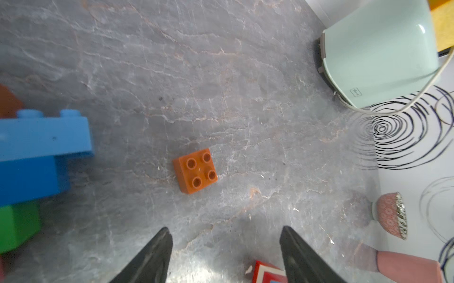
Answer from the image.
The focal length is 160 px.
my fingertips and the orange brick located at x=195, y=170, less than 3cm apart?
no

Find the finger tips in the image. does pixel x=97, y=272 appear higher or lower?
lower

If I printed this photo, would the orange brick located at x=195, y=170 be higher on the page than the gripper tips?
yes

